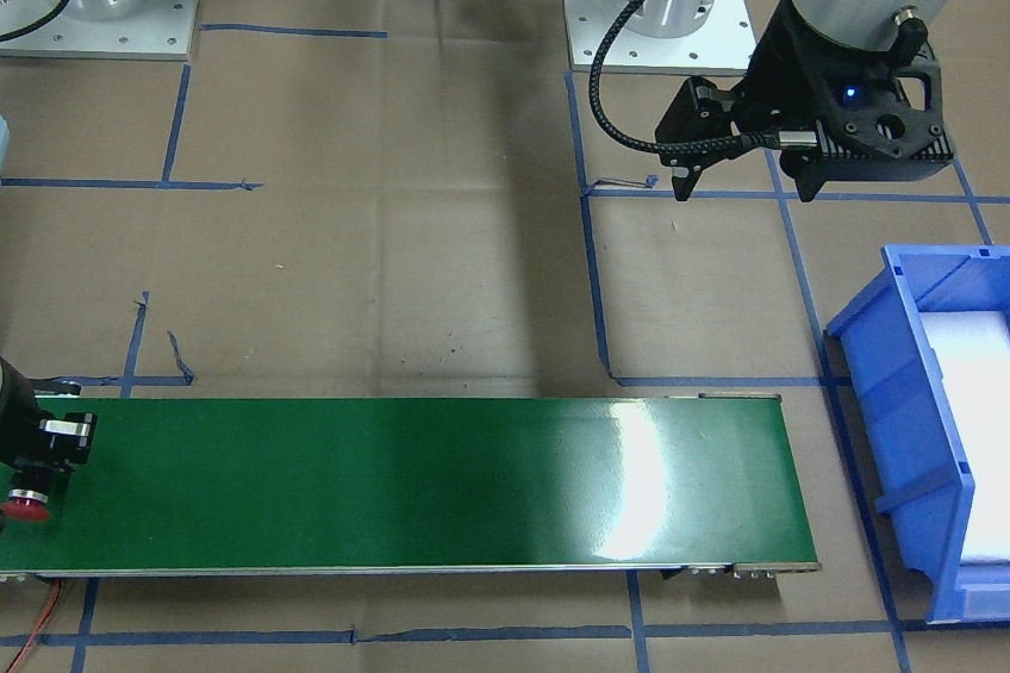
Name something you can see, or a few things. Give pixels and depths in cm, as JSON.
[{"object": "red black conveyor wire", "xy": [56, 586], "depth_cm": 73.3}]
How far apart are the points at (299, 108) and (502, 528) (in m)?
0.568
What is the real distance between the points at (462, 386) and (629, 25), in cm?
55.1
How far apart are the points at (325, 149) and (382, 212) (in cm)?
11.4
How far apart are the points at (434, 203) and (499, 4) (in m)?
0.325
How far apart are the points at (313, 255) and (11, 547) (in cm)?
40.3
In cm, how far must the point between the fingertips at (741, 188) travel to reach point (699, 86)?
12.0
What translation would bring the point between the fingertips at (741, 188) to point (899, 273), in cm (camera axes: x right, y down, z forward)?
22.0, 6.5, 19.1
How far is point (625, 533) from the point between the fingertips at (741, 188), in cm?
31.8
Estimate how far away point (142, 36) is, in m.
1.058
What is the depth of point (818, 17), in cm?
43.5
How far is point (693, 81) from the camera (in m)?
0.516
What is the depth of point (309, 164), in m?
0.984
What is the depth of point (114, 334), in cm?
86.8
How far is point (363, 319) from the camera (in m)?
0.890
